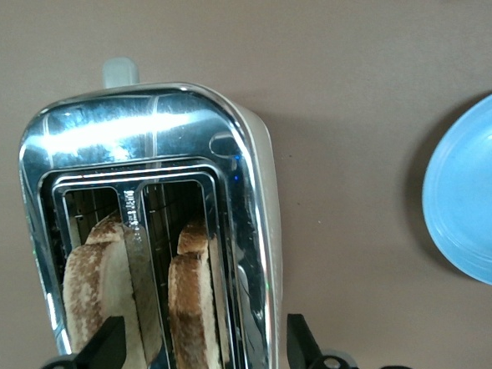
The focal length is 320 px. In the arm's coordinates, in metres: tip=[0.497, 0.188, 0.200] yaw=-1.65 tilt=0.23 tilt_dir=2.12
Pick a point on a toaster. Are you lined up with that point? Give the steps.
Toaster: at (160, 154)
Spot straight below the gripper: (209, 321)
Error right in the image ~ -0.031 m
Error up in the image ~ 0.085 m
Image right, in the arm's axes = (cos(yaw), sin(yaw)) = (cos(-1.65), sin(-1.65)) = (-0.079, -0.997)
Image up, in the arm's axes = (-sin(yaw), cos(yaw)) = (0.997, -0.079)
Move = error right * image right + error up * image up = -0.031 * (-0.079, -0.997) + 0.085 * (0.997, -0.079) = (0.087, 0.024) m
Target = tip + move = (0.497, 0.188) + (0.087, 0.024) = (0.584, 0.212) m
Distance to move = sqrt(0.087**2 + 0.024**2) = 0.090 m
Lined up (within 0.02 m)? 0.090 >= 0.02, so no
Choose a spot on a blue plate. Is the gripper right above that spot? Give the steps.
Blue plate: at (457, 184)
Spot straight below the gripper: (209, 321)
Error right in the image ~ 0.202 m
Error up in the image ~ 0.041 m
Image right, in the arm's axes = (cos(yaw), sin(yaw)) = (cos(-1.65), sin(-1.65)) = (-0.079, -0.997)
Image up, in the arm's axes = (-sin(yaw), cos(yaw)) = (0.997, -0.079)
Move = error right * image right + error up * image up = 0.202 * (-0.079, -0.997) + 0.041 * (0.997, -0.079) = (0.025, -0.205) m
Target = tip + move = (0.497, 0.188) + (0.025, -0.205) = (0.522, -0.017) m
Distance to move = sqrt(0.025**2 + (-0.205)**2) = 0.207 m
Lined up (within 0.02 m)? 0.207 >= 0.02, so no
